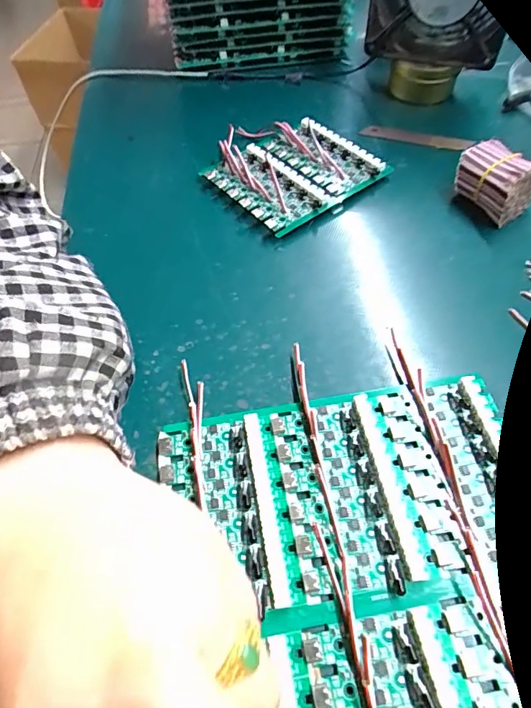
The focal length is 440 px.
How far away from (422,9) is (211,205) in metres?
0.235

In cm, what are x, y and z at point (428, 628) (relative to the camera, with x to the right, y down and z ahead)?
(7.0, 11.8, 18.7)

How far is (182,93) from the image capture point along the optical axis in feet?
1.549

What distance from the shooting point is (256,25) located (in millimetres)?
448

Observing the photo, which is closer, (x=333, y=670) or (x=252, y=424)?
(x=333, y=670)

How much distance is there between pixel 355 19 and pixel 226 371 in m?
0.418

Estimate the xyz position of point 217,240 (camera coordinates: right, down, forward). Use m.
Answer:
(-0.038, -0.089, 0.349)

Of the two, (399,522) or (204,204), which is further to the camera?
(204,204)

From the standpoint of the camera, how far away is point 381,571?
8.03 inches

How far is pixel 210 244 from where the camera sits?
350 millimetres

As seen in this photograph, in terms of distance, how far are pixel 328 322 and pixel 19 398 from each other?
18.9 centimetres

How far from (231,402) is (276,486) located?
0.057 m

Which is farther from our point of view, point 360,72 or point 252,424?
point 360,72

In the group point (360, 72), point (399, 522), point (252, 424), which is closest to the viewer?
point (399, 522)

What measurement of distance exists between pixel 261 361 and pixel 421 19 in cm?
33.2

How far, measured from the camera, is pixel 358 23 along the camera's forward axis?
1.532ft

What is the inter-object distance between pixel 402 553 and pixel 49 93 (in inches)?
59.58

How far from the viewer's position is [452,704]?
0.173 metres

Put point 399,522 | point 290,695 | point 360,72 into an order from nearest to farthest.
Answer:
point 290,695 → point 399,522 → point 360,72

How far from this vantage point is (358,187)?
354mm

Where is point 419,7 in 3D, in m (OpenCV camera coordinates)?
(0.126, -0.283, 0.368)

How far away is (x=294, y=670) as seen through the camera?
18.4 centimetres

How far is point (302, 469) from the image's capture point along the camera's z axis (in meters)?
0.233
